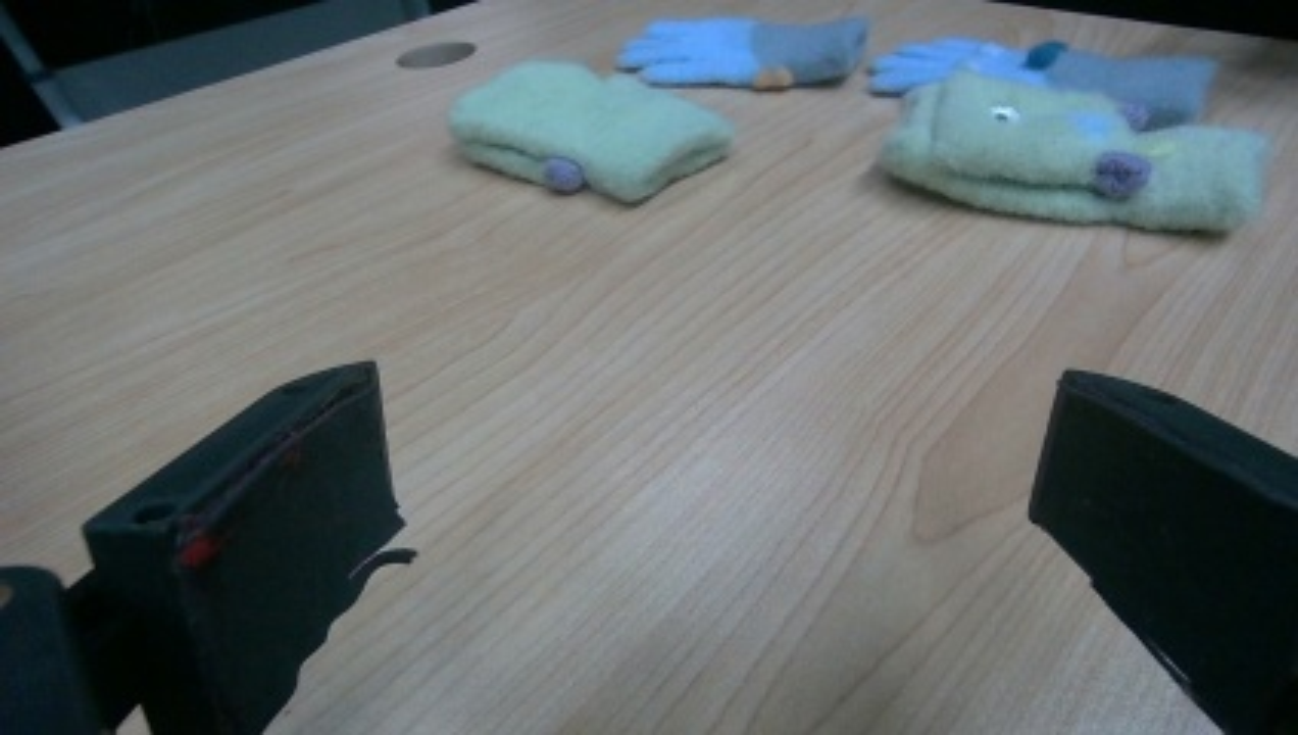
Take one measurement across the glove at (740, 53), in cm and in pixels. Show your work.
Physical span ≈ 12.6 cm
Opposite edges: (622, 53), (861, 53)
Span in the image = 861 - 622 = 239 px
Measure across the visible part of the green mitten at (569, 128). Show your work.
Physical span ≈ 11.2 cm
Opposite edges: (456, 102), (713, 162)
Span in the image = √((713 - 456)² + (162 - 102)²) = 264 px
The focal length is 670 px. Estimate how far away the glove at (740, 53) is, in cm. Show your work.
Distance = focal length × physical span / span in the image = 670 × 12.6 / 239 = 35.3 cm
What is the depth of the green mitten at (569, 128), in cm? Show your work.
Distance = focal length × physical span / span in the image = 670 × 11.2 / 264 = 28.4 cm
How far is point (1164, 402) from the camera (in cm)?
7.7
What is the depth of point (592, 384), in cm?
18.3
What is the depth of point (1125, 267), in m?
0.203
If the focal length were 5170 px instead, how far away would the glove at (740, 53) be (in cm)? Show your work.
Distance = focal length × physical span / span in the image = 5170 × 12.6 / 239 = 272.6 cm
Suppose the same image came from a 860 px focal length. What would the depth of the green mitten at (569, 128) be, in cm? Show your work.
Distance = focal length × physical span / span in the image = 860 × 11.2 / 264 = 36.5 cm
